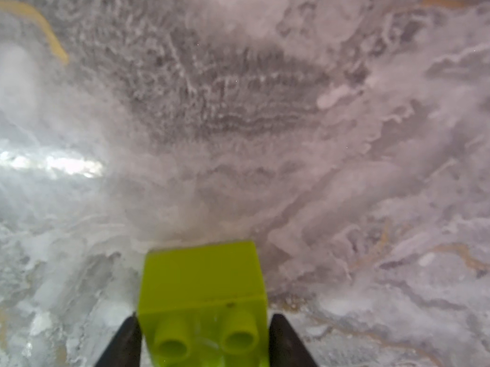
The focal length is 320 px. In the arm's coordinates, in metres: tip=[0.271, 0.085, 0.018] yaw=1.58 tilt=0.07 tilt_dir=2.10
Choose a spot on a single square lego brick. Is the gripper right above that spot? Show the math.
Single square lego brick: at (203, 283)
Going straight down, the gripper lands at: (202, 334)
Gap right in the picture ≈ 0.000 m
Gap up in the picture ≈ 0.021 m
Picture right, in the arm's axes = (cos(yaw), sin(yaw)) = (cos(1.58), sin(1.58)) = (-0.009, 1.000)
Picture up, in the arm's axes = (-sin(yaw), cos(yaw)) = (-1.000, -0.009)
Move = gap right × picture right + gap up × picture up = 0.000 × (-0.009, 1.000) + 0.021 × (-1.000, -0.009) = (-0.021, 0.000) m
Target = tip + move = (0.271, 0.085) + (-0.021, 0.000) = (0.250, 0.085) m
Distance to move = √((-0.021)² + 0.000²) = 0.021 m
Lined up (within 0.02 m)? 0.021 ≥ 0.02, so no
